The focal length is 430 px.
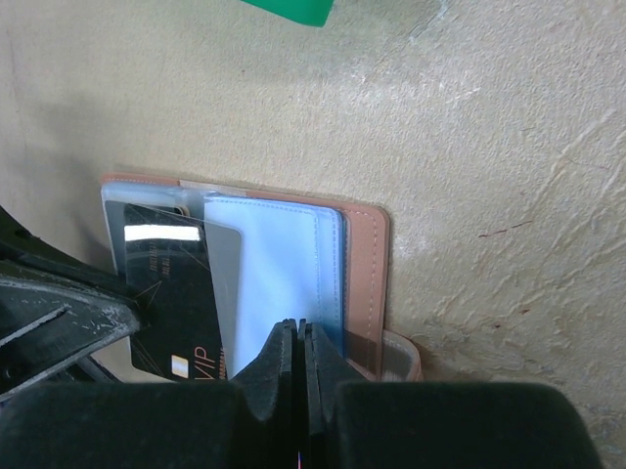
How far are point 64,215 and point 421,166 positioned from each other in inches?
9.67

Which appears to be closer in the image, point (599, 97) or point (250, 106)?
point (599, 97)

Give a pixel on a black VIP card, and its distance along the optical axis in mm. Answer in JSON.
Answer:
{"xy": [168, 283], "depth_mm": 189}

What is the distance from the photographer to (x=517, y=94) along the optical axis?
0.103 m

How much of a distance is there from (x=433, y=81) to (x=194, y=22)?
0.101 meters

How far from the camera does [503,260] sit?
0.375 feet

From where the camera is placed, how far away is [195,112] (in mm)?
175

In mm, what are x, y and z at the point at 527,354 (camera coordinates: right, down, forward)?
(59, 33, 116)

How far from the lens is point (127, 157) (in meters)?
0.212

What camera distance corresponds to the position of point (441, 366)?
13.3cm

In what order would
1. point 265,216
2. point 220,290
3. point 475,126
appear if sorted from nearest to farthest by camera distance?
point 475,126 → point 265,216 → point 220,290

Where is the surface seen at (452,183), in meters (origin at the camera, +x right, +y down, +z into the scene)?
(0.038, -0.014, 0.118)

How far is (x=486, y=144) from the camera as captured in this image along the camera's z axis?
110 millimetres

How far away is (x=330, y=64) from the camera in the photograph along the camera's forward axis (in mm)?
132

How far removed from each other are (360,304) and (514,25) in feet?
0.292

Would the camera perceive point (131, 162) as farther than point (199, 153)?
Yes

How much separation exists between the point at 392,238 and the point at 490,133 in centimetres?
4.2

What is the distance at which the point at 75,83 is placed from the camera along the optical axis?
0.743ft
